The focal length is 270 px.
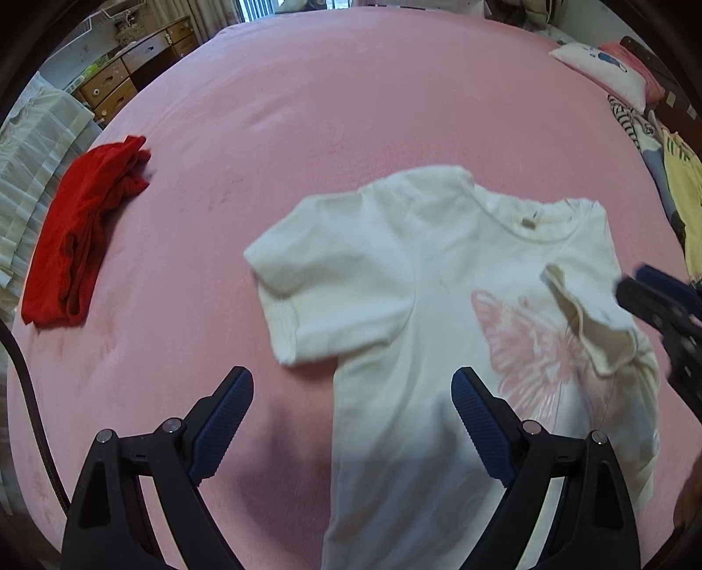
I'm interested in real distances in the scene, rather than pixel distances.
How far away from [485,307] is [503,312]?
0.014 meters

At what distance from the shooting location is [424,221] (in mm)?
198

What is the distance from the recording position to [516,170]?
23.4cm

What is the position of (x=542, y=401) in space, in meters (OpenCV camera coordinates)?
(0.135, 0.074, 0.145)

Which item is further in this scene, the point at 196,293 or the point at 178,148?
the point at 178,148

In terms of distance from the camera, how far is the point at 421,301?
0.576ft

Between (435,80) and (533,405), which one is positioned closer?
(533,405)

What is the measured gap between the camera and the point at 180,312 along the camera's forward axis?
201 mm

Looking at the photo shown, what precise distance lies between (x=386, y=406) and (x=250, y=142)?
31.5cm

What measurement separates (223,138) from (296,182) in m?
0.163

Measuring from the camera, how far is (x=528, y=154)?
0.244 m

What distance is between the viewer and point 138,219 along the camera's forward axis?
249mm

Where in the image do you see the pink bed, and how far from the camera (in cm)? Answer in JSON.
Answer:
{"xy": [351, 110], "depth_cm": 28.1}

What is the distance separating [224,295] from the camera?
0.665 ft

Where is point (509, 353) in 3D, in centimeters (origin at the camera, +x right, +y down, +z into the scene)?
(10.8, 3.9, 16.0)

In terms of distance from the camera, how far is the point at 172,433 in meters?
0.063

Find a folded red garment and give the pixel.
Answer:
(84,233)

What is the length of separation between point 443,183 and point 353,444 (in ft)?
0.687

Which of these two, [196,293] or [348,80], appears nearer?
[196,293]
